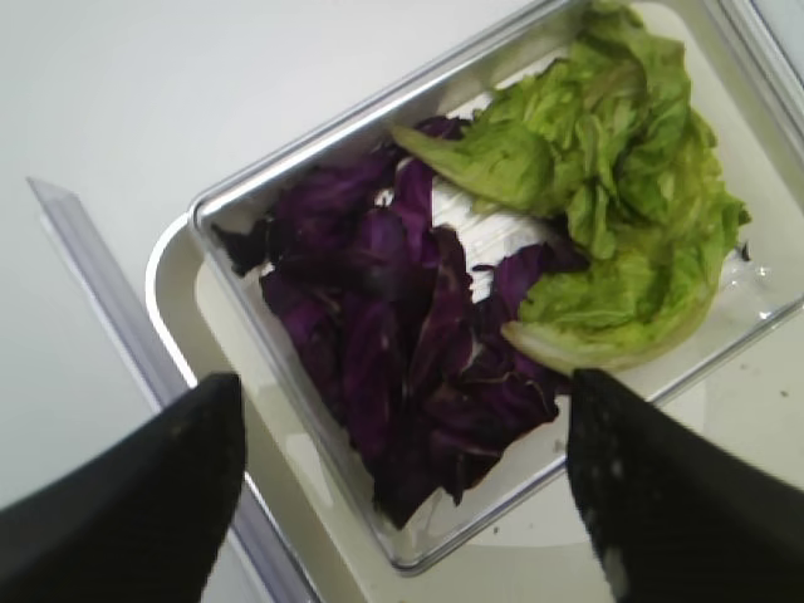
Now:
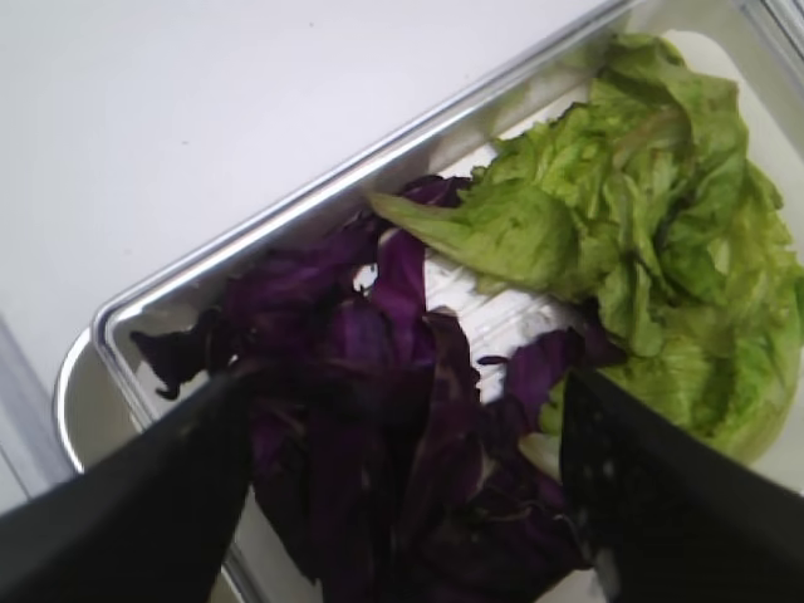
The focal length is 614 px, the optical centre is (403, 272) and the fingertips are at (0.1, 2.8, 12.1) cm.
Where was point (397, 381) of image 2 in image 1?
[410, 271]
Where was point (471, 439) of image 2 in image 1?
[465, 326]
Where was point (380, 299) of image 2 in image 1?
[397, 211]
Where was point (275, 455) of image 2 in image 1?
[316, 328]
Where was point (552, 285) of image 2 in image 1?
[532, 206]
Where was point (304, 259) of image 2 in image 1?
[341, 174]
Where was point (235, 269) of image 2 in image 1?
[288, 181]
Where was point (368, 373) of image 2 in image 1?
[387, 260]
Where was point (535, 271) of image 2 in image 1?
[520, 194]
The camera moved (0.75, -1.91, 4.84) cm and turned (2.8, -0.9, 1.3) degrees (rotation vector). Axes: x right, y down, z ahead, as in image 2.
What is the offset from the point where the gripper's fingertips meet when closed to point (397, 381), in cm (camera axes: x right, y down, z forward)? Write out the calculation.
Same point in image 1: (410, 271)
Lens distortion: small
Corrected for the turn = (410, 271) rotated by (-2.8, 0.9, -1.3) degrees = (420, 301)
Disparity in y = 301 - 381 = -80 px
Pixels from centre = 301 - 272 = 29 px
Depth = (focal length * move down - pixels from centre * move ahead) / disparity = (614 * (-1.91) - 29 * 4.84) / (-80) = (-1172.74 - 140.36) / (-80) = -1313.1 / (-80) = 16.4 cm
Right of the camera = (x - centre x) * depth / focal length = (397 - 403) * 16.4 / 614 = -0.2 cm
Down from the camera = (y - centre y) * depth / focal length = (381 - 272) * 16.4 / 614 = 2.9 cm
Offset = (right, down, depth) - fingertips = (-0.2, 2.9, 16.4) - (0.1, 2.8, 12.1) = (-0.3, 0.1, 4.3) cm
Would the fingertips close on that exact spot? no
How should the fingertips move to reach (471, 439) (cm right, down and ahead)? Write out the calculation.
Same point in image 1: (465, 326)
Lens distortion: small
Corrected for the turn = (465, 326) rotated by (-2.8, 0.9, -1.3) degrees = (477, 355)
Disparity in y = 355 - 439 = -84 px
Pixels from centre = 355 - 272 = 83 px
Depth = (focal length * move down - pixels from centre * move ahead) / disparity = (614 * (-1.91) - 83 * 4.84) / (-84) = (-1172.74 - 401.72) / (-84) = -1574.46 / (-84) = 18.7 cm
Right of the camera = (x - centre x) * depth / focal length = (471 - 403) * 18.7 / 614 = 2.1 cm
Down from the camera = (y - centre y) * depth / focal length = (439 - 272) * 18.7 / 614 = 5.1 cm
Offset = (right, down, depth) - fingertips = (2.1, 5.1, 18.7) - (0.1, 2.8, 12.1) = (2.0, 2.3, 6.6) cm
Would the fingertips close on that exact spot? no
